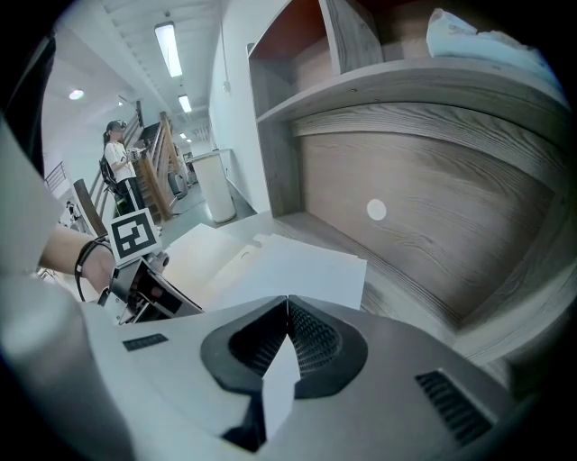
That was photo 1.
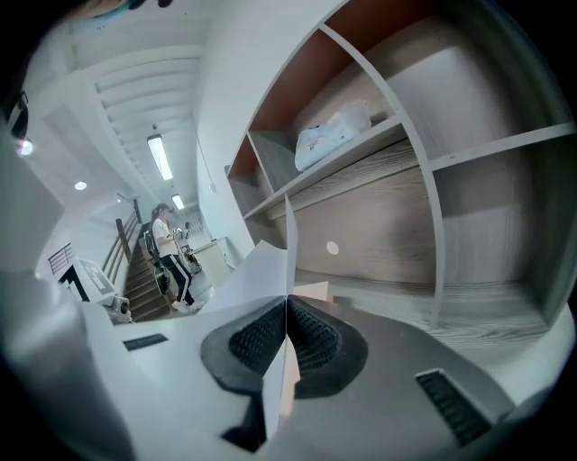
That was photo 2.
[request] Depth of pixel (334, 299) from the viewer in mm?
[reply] Approx. 367 millimetres.
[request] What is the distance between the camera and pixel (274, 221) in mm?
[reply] Approx. 655 millimetres.
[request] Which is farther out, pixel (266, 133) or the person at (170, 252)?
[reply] The person at (170, 252).
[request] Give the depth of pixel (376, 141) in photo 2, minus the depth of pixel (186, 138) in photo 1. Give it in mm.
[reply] -2704 millimetres.
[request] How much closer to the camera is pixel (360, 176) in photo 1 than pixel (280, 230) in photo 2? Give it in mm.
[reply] 366 millimetres.
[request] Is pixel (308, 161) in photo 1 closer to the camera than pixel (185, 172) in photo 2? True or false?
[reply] True.
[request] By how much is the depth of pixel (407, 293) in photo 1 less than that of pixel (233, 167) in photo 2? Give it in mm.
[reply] 307 millimetres.
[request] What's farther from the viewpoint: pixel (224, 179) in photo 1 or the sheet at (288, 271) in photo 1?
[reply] Pixel (224, 179) in photo 1.
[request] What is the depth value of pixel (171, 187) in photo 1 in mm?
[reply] Approx. 2550 millimetres.
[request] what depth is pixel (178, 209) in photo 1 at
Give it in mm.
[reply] Approx. 2251 millimetres.
